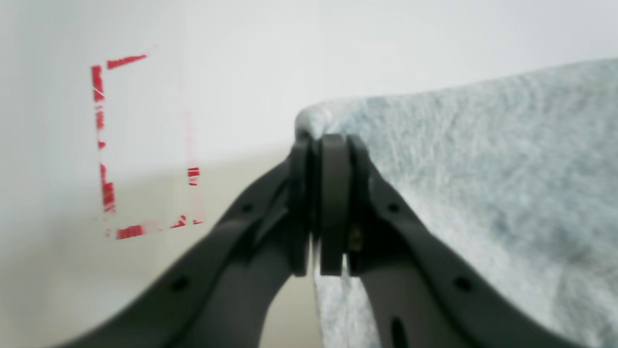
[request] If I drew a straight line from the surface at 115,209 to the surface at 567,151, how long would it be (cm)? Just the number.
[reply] 32.4
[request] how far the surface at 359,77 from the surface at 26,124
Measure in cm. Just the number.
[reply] 30.0
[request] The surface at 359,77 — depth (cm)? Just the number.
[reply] 24.5
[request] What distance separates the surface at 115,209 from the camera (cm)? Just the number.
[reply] 26.8
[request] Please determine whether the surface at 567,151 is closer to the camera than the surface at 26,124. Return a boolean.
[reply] true
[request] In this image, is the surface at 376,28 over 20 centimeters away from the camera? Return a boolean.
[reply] true
